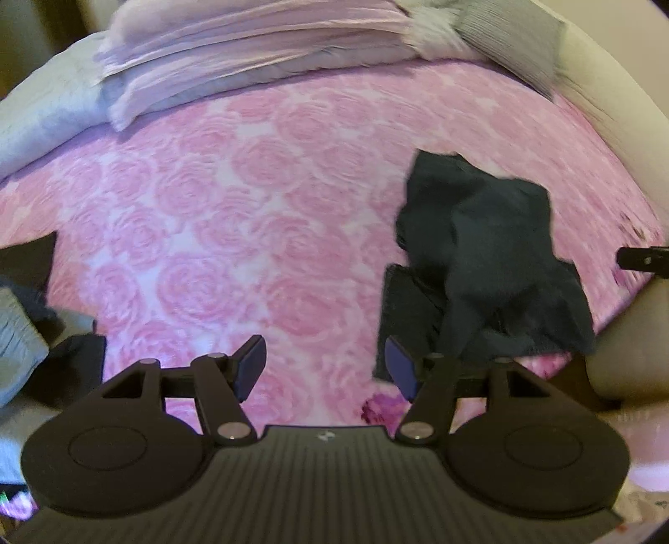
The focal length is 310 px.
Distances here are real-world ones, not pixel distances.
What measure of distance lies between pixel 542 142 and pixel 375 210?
0.56m

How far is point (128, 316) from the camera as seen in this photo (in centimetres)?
38.7

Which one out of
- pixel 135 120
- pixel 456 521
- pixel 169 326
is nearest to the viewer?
pixel 456 521

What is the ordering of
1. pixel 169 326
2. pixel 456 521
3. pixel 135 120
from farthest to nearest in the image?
1. pixel 135 120
2. pixel 169 326
3. pixel 456 521

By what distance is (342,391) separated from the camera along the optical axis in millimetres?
369

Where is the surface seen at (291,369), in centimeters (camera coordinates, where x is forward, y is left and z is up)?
(37.6, 4.5, -12.1)

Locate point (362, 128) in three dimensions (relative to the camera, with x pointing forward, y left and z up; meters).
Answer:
(0.574, -0.070, 0.288)

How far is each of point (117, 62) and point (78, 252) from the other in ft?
1.29

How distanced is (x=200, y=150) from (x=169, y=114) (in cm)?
17.1

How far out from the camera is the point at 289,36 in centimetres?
52.6

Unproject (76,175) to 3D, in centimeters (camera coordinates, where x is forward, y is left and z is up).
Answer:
(49.6, 55.3, 21.5)

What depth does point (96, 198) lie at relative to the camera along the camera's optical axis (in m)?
0.47

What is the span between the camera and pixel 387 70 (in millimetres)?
674

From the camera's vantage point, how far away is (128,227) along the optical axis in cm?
45.1

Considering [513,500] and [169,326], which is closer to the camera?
[513,500]

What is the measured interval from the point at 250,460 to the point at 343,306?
0.37 metres

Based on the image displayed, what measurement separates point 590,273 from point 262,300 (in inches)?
24.26

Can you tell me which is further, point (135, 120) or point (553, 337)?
point (135, 120)

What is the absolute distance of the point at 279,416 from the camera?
0.35m

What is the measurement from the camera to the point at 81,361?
331 millimetres

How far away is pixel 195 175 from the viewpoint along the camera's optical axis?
50.2 centimetres

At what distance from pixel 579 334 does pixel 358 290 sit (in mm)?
395

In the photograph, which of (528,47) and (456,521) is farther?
(528,47)
